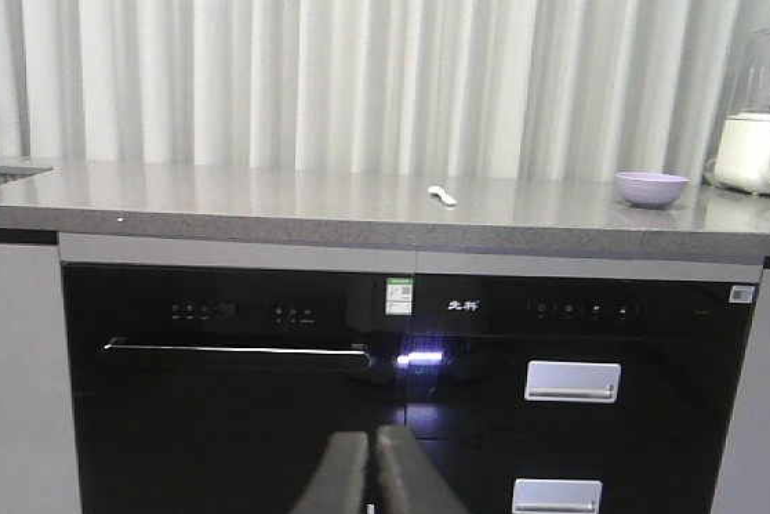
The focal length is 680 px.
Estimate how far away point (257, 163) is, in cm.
171.2
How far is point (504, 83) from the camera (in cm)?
167.4
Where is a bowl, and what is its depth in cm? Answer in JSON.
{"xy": [645, 189], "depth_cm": 130.0}
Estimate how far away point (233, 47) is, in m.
1.678
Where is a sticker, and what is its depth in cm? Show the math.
Location: (399, 286)
Edge pixels: (397, 313), (400, 278)
Apparent size = sqrt((400 - 397)**2 + (313 - 278)**2) = 35 px
Real size ~ 6.2 cm
Depth = focal length * real size / apparent size = 680 * 6.2 / 35 = 120.5 cm
